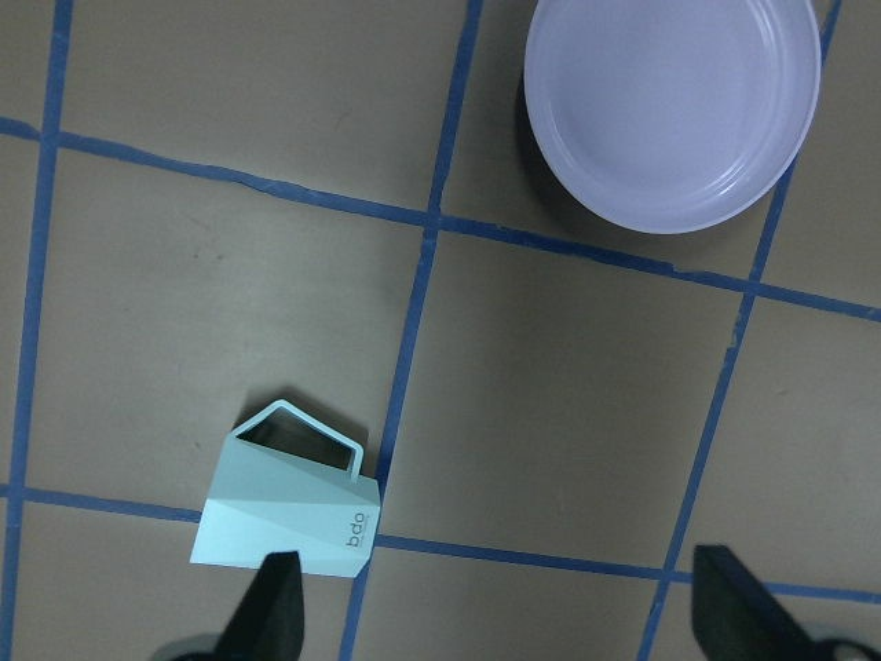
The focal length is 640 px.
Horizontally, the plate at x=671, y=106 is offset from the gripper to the right.
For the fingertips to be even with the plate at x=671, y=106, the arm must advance 12 in.
